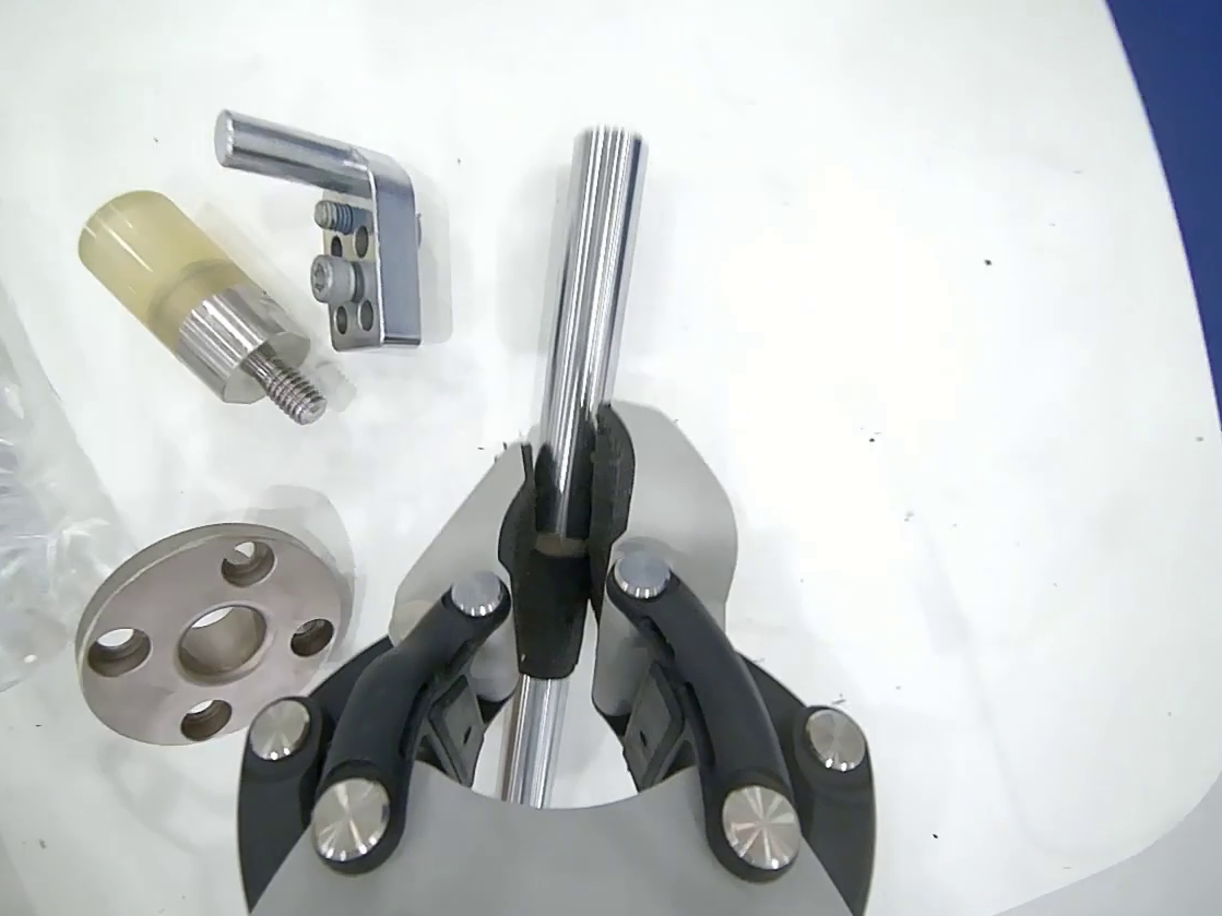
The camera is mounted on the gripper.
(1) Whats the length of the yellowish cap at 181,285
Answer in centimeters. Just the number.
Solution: 6.4
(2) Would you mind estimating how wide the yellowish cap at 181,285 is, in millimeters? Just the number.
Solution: 25
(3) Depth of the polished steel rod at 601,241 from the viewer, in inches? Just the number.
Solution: 4.0
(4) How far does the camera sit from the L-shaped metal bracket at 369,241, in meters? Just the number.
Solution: 0.111
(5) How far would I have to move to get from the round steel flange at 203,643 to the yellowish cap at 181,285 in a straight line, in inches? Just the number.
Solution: 3.2
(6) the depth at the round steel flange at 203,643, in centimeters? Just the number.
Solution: 12.4
